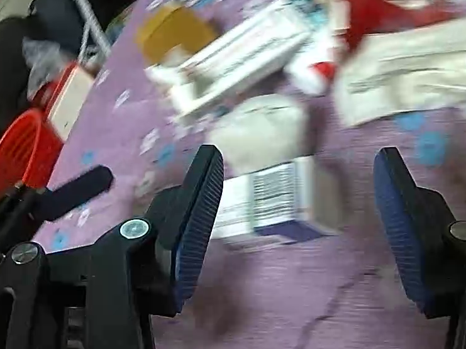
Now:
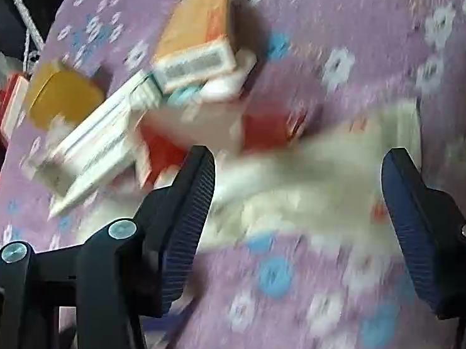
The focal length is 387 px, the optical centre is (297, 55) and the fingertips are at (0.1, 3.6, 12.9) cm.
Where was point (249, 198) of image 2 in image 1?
[410, 73]
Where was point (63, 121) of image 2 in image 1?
[180, 52]
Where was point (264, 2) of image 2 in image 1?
out of view
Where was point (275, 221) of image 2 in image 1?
[439, 88]
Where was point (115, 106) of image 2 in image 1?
[256, 24]
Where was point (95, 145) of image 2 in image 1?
[238, 53]
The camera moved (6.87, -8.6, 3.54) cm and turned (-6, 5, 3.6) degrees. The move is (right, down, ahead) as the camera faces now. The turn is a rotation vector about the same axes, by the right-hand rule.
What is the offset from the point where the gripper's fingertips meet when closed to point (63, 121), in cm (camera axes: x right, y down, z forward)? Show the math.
Same point in image 1: (180, 52)
Lens distortion: too large to triangulate
Depth by eye ≈ 28.2 cm
Right of the camera ≈ -19.9 cm
Down from the camera ≈ 5.6 cm
Offset = (right, down, depth) − fingertips = (-19.9, 5.6, 28.2) − (0.1, 3.6, 12.9) = (-20.0, 2.0, 15.3) cm
Between the fingers? no
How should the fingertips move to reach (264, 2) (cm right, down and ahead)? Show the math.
Same point in image 1: out of view, so can't triangulate
Depth by eye ≈ 29.0 cm
Right of the camera = (x − centre x) × depth ÷ focal length = (264 − 297) × 29.0 ÷ 387 = -2.5 cm
Down from the camera = (y − centre y) × depth ÷ focal length = (2 − 55) × 29.0 ÷ 387 = -4.0 cm
Offset = (right, down, depth) − fingertips = (-2.5, -4.0, 29.0) − (0.1, 3.6, 12.9) = (-2.6, -7.6, 16.1) cm
Between the fingers? no
